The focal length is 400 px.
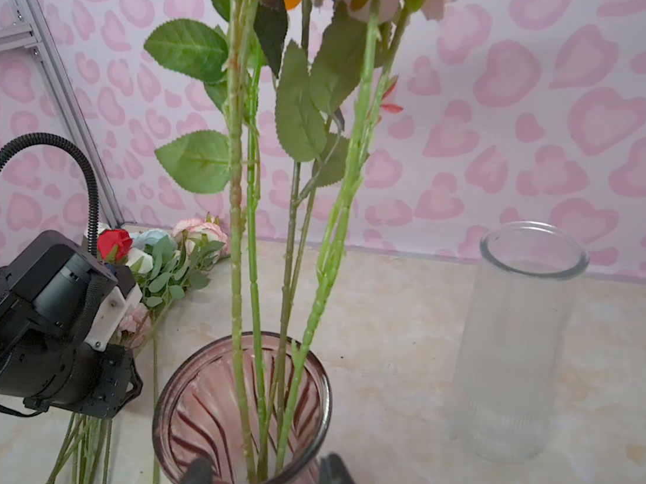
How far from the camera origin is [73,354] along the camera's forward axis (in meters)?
0.321

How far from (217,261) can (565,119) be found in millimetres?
537

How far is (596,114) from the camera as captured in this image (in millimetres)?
524

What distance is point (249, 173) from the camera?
8.79 inches

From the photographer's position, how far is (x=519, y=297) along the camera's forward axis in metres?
0.300

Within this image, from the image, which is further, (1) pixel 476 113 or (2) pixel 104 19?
(2) pixel 104 19

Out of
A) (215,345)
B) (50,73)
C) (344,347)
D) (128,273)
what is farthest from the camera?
(50,73)

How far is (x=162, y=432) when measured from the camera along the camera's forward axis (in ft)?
0.630

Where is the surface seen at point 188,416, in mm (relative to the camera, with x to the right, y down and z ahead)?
(-78, 94, 214)

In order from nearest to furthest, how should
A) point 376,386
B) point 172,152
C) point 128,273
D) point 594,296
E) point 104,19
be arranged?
point 172,152 < point 128,273 < point 376,386 < point 594,296 < point 104,19

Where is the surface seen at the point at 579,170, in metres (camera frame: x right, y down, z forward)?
(0.316, -0.084, 0.558)

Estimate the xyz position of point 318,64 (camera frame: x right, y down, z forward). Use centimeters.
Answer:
(-0.4, -8.1, 19.7)

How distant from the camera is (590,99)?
20.40 inches

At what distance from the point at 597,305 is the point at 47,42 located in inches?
38.63

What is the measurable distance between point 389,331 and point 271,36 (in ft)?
1.333

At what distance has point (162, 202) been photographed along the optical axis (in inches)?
32.83

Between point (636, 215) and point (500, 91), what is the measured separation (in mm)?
225

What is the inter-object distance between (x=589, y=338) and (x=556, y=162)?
0.209 m

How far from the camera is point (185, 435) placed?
207 millimetres

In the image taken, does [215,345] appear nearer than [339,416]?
Yes

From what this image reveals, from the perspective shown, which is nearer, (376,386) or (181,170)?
(181,170)

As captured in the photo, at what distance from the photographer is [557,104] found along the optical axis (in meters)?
0.530

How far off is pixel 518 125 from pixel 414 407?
359mm
